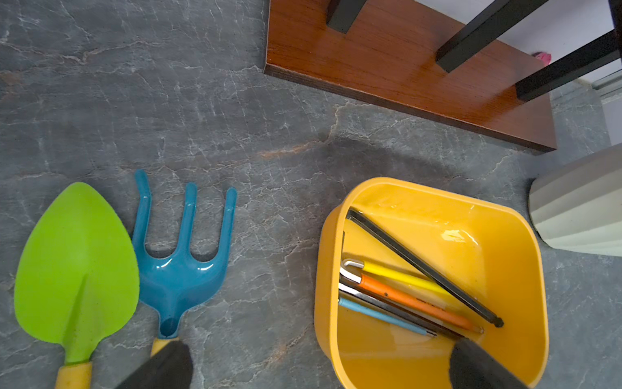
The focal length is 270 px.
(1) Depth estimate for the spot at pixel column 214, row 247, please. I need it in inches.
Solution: about 9.2in
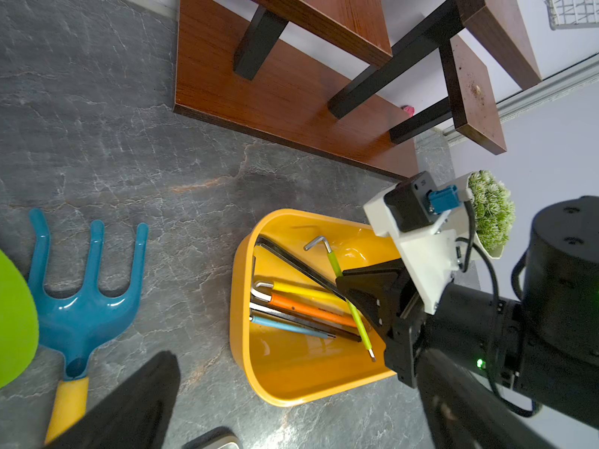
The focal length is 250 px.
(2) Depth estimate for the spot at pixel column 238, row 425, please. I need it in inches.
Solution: about 9.7in
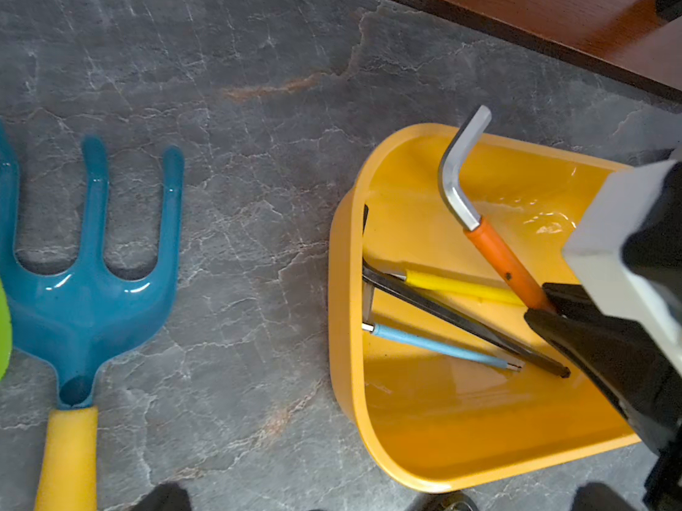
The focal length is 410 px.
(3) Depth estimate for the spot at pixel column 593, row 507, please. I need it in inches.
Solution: about 3.1in
